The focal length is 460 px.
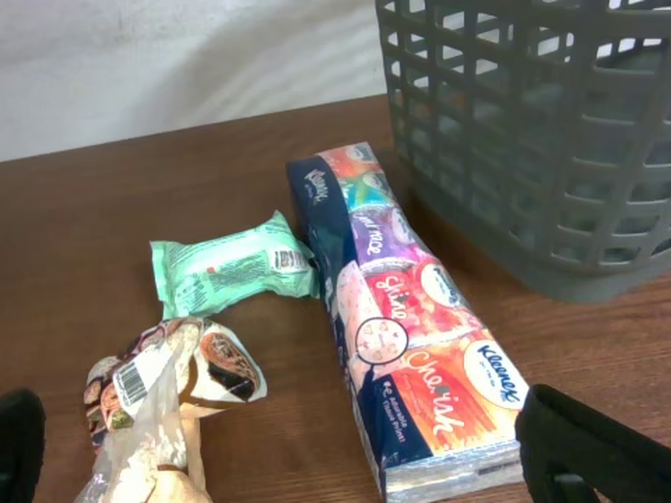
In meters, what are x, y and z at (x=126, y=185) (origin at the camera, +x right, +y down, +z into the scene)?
(-0.235, -0.075, 0.492)

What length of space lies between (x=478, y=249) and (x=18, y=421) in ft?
1.08

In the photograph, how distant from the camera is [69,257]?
1.308 ft

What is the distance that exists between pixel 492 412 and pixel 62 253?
390 millimetres

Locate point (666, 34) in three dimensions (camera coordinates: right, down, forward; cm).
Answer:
(12.2, -8.0, 17.7)

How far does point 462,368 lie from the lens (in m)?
0.21

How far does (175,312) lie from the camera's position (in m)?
0.30

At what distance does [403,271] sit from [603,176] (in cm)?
10.7

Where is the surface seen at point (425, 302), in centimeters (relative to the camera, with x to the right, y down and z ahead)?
(4.7, 2.7, 24.3)

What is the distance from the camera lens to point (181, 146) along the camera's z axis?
55.3 cm

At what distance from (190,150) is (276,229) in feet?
0.90

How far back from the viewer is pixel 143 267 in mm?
379

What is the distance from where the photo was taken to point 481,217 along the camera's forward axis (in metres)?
0.32

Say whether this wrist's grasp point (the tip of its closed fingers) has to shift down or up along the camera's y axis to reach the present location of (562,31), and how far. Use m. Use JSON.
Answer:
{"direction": "up", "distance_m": 0.126}

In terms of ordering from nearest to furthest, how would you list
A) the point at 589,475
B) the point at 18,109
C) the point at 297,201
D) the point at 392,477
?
1. the point at 589,475
2. the point at 392,477
3. the point at 297,201
4. the point at 18,109

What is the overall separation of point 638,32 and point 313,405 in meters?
0.23

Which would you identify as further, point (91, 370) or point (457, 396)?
point (91, 370)

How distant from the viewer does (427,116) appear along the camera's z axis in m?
0.33

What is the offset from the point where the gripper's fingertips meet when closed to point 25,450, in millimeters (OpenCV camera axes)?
(-46, 1, -19)

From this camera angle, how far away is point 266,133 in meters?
0.56

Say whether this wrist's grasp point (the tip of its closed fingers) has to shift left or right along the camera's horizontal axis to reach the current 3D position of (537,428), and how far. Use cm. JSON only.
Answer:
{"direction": "right", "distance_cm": 4.9}

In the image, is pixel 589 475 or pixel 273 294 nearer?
pixel 589 475

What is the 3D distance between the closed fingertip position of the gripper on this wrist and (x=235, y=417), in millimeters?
189

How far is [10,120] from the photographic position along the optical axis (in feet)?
1.79

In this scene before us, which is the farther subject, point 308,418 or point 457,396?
point 308,418

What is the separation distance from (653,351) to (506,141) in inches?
5.91

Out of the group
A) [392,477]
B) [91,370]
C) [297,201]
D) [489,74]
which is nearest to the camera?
[392,477]
